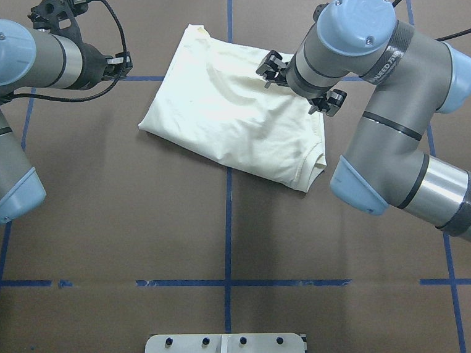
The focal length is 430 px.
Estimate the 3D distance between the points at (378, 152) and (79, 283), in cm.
56.4
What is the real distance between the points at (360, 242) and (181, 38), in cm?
54.6
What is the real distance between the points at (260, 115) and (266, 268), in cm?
28.5
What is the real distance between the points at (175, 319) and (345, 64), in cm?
51.5
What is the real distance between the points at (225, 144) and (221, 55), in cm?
19.3
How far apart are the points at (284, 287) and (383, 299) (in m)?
0.173
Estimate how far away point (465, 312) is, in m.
0.744
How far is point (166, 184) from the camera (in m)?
0.819
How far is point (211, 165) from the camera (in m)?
0.827
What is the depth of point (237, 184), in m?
0.820
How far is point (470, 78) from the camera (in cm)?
49.5
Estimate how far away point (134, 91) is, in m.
0.890
